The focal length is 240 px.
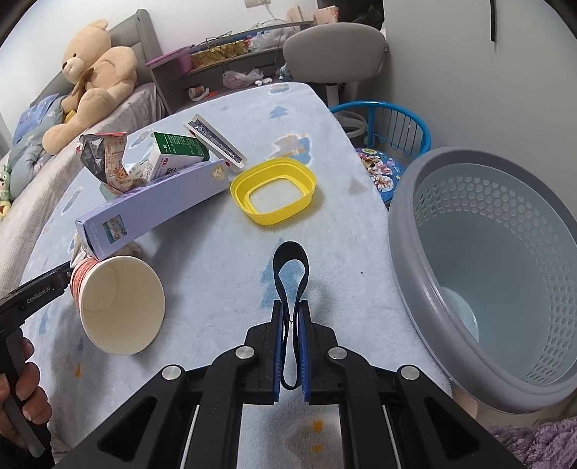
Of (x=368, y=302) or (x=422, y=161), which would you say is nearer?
(x=368, y=302)

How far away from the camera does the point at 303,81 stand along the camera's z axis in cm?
71.5

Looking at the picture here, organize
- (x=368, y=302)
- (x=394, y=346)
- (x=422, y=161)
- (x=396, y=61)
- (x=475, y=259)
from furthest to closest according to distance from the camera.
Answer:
(x=396, y=61) > (x=475, y=259) > (x=422, y=161) > (x=368, y=302) > (x=394, y=346)

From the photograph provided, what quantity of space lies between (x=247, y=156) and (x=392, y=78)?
73.8cm

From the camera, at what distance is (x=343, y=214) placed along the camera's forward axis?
0.627ft

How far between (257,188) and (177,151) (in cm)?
8.7

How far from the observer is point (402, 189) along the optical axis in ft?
0.534

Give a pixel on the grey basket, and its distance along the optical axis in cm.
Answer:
(413, 259), 12.5 cm

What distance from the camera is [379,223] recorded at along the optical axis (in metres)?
0.179

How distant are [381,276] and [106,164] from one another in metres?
0.231

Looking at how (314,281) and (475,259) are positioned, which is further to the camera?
(475,259)

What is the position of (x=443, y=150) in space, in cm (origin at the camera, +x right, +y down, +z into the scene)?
(15.4, -8.6, 18.8)

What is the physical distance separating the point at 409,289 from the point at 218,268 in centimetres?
13.8

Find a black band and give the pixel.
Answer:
(290, 276)

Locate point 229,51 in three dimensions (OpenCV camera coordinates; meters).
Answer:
(-0.381, -1.196, 1.157)

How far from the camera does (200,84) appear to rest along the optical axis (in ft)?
3.753

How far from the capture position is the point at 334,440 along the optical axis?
90 millimetres

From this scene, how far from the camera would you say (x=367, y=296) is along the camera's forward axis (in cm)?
14.3

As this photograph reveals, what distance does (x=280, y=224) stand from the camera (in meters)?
0.195
